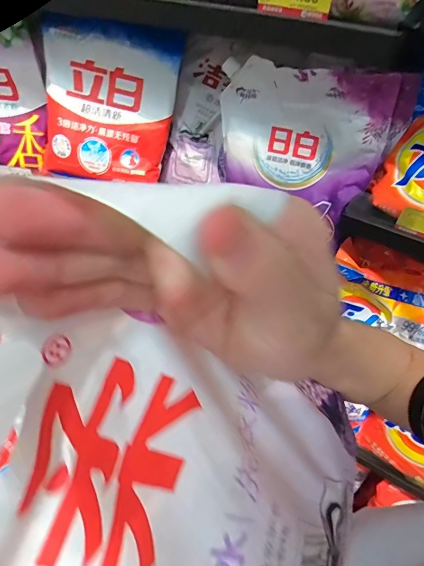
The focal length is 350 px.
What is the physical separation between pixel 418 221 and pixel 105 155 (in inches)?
21.76

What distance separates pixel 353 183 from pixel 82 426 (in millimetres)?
557

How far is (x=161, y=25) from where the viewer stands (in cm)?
61.7

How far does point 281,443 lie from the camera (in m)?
0.19

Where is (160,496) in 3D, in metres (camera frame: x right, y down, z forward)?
(-0.019, 0.080, 0.133)

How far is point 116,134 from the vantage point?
666mm

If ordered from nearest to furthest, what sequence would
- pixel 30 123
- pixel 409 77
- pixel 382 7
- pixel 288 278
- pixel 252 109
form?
1. pixel 288 278
2. pixel 382 7
3. pixel 409 77
4. pixel 252 109
5. pixel 30 123

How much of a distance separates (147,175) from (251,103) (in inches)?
9.48

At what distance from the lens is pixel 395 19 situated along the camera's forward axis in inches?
15.96

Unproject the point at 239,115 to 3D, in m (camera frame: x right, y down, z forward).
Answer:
(0.047, -0.285, 0.602)

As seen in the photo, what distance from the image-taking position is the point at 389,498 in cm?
94.6

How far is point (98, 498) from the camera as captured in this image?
0.378ft

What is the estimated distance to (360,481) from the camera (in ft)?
3.32

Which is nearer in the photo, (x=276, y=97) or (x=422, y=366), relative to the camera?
(x=422, y=366)

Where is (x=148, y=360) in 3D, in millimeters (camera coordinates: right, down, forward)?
(-24, 29, 134)

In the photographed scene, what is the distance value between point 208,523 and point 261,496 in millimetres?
29

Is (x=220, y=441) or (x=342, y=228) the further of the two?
(x=342, y=228)

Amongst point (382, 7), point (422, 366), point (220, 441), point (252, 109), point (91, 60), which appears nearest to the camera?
point (220, 441)

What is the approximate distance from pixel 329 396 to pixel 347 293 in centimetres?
45.5

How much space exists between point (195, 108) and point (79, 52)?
22.6 cm

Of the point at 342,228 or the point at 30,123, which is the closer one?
the point at 342,228

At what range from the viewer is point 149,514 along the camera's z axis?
0.13 m

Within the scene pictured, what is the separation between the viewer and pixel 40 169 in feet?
2.48
